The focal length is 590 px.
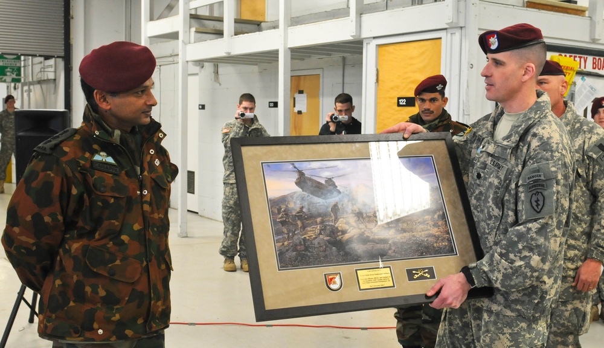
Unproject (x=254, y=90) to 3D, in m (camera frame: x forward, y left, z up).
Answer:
(8.37, 0.68, 1.18)

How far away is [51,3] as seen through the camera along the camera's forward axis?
37.9 ft

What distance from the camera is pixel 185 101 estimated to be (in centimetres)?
749

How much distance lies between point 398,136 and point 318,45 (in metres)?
3.64

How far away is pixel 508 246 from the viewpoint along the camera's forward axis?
5.89 ft

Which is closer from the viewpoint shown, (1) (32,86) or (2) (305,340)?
(2) (305,340)

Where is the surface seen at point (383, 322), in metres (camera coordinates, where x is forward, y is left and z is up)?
(4.49, -0.63, -1.14)

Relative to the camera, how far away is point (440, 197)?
6.81 ft

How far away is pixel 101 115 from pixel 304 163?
0.71 meters

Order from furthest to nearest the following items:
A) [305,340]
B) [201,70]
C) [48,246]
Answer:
[201,70]
[305,340]
[48,246]

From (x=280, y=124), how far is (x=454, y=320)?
3.77 meters

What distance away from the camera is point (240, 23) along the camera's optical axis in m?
7.19

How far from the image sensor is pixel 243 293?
5.21m

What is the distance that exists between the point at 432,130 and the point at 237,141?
1.90m

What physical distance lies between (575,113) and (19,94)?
51.0 feet

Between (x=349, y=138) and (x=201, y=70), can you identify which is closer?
(x=349, y=138)

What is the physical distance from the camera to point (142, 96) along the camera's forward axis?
1961 mm

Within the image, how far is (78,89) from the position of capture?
11.9 meters

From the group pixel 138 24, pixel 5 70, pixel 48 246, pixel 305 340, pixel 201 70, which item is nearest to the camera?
pixel 48 246

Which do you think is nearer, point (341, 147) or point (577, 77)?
point (341, 147)

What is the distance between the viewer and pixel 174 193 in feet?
35.0

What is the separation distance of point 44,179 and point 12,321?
2398mm

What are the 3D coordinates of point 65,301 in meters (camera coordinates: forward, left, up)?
(1.83, 0.74, -0.40)
